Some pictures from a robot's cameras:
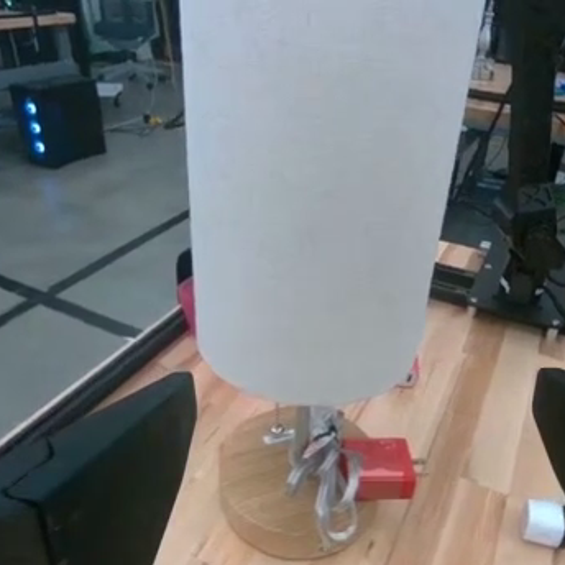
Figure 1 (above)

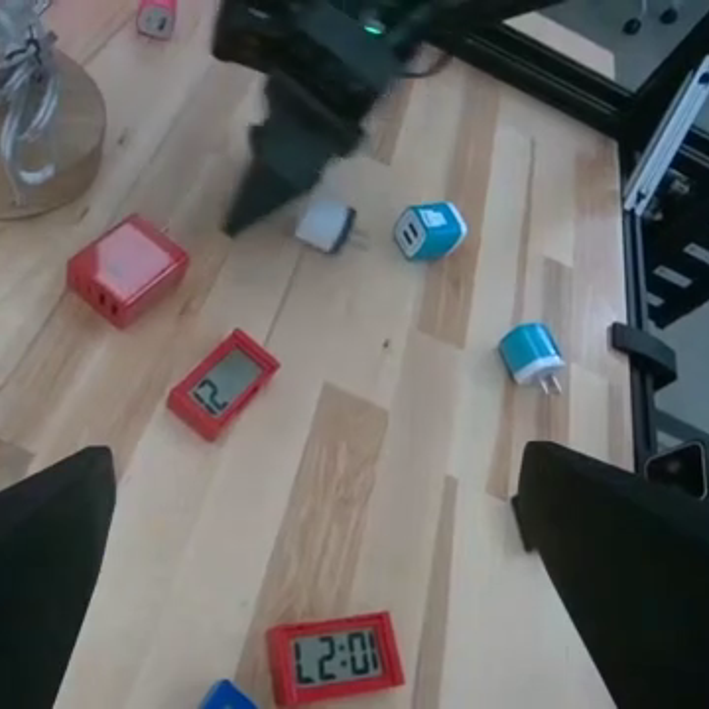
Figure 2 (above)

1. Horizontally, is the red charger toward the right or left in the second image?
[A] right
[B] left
[B] left
